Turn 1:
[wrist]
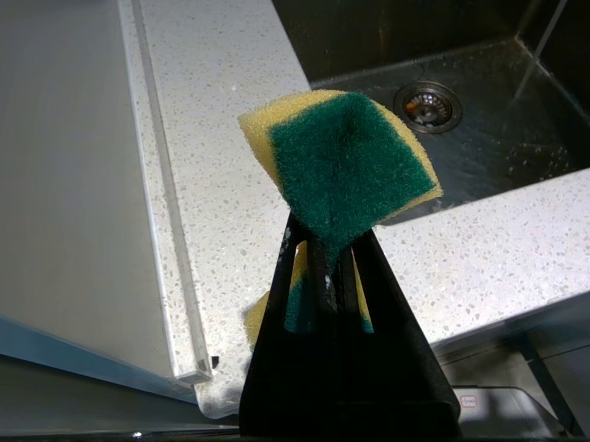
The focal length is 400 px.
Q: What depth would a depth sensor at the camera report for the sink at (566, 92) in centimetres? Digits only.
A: 70.1
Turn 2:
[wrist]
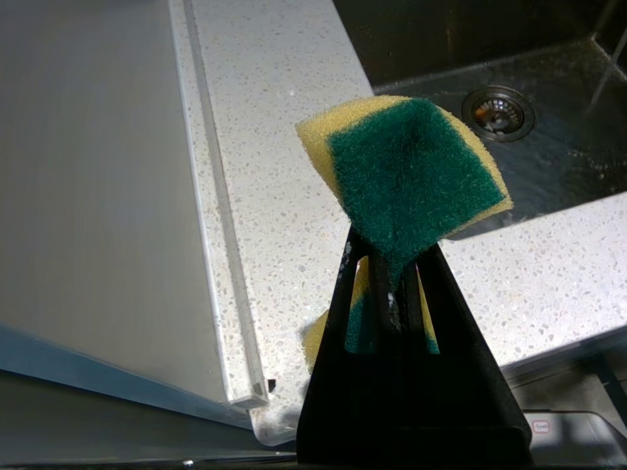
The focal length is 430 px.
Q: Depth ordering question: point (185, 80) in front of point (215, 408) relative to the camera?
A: No.
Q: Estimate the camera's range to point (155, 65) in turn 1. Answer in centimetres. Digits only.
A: 39.7
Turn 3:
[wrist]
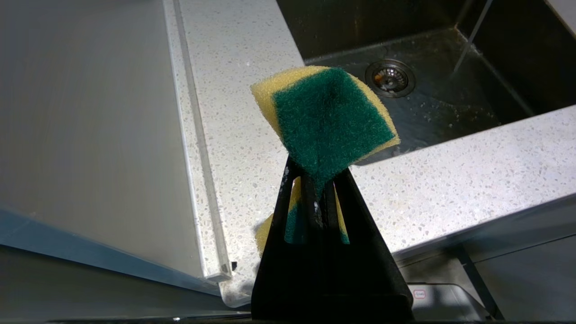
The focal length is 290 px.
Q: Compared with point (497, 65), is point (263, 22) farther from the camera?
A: No.
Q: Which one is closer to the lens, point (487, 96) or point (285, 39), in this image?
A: point (285, 39)
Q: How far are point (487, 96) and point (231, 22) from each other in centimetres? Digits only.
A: 58.5
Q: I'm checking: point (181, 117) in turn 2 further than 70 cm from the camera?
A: No.
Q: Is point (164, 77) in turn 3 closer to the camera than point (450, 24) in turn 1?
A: Yes.
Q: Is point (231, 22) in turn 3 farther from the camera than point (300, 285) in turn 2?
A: Yes.
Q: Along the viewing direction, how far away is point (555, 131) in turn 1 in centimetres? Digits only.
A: 67.2
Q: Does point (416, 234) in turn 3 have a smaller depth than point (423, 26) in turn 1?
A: Yes.
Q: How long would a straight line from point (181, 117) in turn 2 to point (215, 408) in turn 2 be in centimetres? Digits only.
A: 19.4
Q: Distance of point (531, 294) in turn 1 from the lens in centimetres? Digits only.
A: 31.1
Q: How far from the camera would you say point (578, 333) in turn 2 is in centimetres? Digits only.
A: 28.4
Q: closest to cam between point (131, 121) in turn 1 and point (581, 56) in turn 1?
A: point (131, 121) in turn 1
